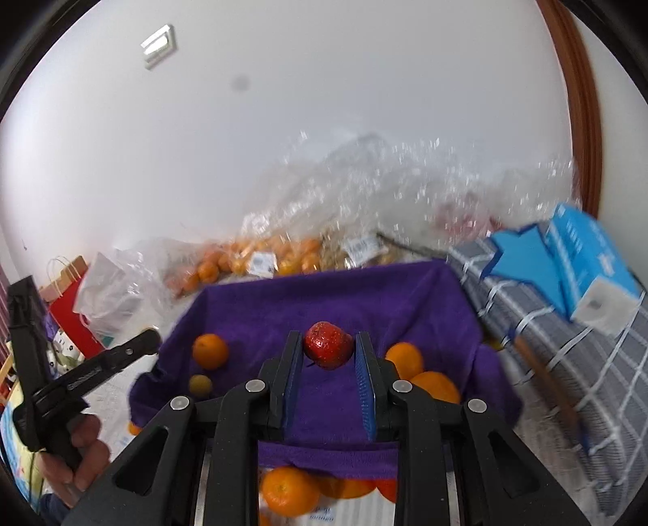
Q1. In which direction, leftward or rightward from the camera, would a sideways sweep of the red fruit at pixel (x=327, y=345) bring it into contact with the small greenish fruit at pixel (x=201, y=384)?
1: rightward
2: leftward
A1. 2

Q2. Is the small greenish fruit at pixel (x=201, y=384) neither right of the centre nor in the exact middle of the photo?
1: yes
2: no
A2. 1

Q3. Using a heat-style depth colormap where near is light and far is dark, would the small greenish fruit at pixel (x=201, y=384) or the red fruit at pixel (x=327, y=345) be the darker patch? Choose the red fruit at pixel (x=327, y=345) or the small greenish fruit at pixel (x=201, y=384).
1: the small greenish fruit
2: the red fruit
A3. 1

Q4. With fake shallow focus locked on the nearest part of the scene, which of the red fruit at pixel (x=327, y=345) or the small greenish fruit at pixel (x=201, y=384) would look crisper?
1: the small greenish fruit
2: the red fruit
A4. 2

